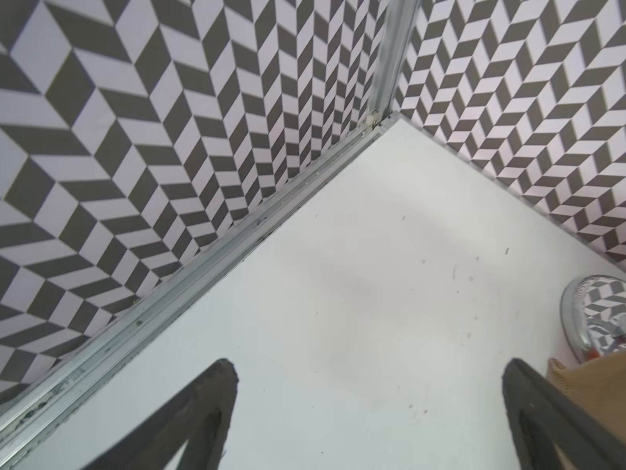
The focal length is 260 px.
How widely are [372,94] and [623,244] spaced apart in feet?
1.579

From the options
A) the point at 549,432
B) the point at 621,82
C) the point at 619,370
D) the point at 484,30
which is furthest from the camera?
the point at 484,30

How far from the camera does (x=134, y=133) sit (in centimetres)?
22.5

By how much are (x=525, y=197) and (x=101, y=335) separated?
0.626 meters

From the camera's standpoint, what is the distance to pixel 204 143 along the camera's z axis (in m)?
0.279

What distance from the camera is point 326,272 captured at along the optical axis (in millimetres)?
325

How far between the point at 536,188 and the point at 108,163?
0.565 meters

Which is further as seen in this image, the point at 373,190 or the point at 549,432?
the point at 373,190

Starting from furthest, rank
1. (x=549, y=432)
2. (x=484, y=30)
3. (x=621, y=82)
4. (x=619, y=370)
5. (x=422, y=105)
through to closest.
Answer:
(x=422, y=105), (x=484, y=30), (x=621, y=82), (x=619, y=370), (x=549, y=432)

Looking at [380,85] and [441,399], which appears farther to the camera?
[380,85]

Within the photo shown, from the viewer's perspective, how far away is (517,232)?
0.393m

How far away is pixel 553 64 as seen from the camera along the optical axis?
0.310 m

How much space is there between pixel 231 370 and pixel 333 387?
19.1cm

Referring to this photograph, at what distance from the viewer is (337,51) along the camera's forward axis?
0.351 meters

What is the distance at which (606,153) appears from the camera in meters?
0.319

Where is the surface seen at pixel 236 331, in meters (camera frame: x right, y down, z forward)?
(-0.076, 0.094, 0.279)

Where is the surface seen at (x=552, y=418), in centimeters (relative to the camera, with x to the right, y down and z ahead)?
(6.3, 4.5, 6.0)

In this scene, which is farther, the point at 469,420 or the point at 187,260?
the point at 187,260

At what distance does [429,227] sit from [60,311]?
1.398 feet

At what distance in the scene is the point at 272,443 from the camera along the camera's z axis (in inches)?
8.94

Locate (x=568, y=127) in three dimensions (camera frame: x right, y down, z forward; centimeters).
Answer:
(36.5, -14.5, 33.2)

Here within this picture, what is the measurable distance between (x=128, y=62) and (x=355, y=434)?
0.322 meters

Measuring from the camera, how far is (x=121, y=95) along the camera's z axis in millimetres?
204
